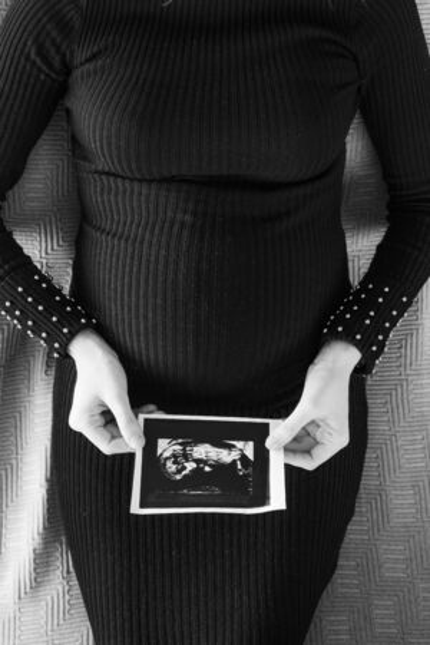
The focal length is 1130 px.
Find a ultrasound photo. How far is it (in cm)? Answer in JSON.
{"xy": [202, 463], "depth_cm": 82.9}
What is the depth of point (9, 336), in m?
0.955
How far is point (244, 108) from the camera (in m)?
0.797
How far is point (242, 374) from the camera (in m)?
0.852
